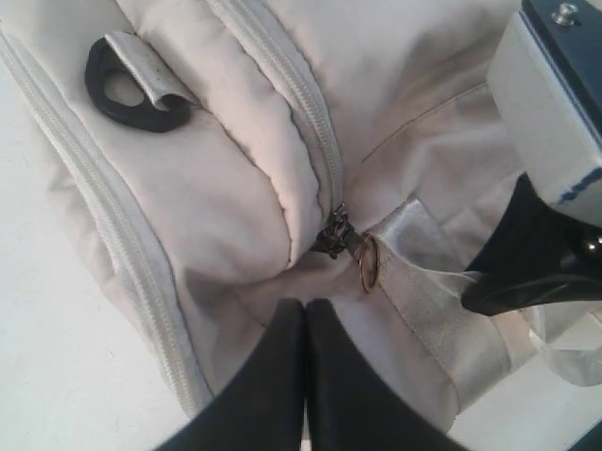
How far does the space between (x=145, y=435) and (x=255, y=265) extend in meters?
0.188

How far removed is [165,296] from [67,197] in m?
0.058

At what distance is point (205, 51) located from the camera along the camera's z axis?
187 mm

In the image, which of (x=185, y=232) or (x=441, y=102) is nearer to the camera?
(x=185, y=232)

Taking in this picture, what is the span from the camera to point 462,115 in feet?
0.935

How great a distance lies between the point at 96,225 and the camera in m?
0.162

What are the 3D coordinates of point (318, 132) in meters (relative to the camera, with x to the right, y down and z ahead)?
(0.007, -0.037, 0.187)

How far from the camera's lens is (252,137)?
18.2 centimetres

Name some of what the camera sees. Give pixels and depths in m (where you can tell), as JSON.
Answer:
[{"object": "black strap ring", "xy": [135, 92]}, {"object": "gold ring", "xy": [368, 263]}, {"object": "zipper slider", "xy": [335, 234], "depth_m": 0.230}]

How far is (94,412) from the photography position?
11.86 inches

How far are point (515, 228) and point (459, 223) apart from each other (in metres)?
0.078

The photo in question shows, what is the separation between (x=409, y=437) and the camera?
65mm

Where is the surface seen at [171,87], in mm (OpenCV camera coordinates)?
(-50, -54, 184)

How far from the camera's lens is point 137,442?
0.980 ft

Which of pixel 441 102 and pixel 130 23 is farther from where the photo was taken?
pixel 441 102

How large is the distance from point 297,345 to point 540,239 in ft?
0.404

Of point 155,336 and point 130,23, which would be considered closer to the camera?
point 155,336

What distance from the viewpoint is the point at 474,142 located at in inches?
11.05
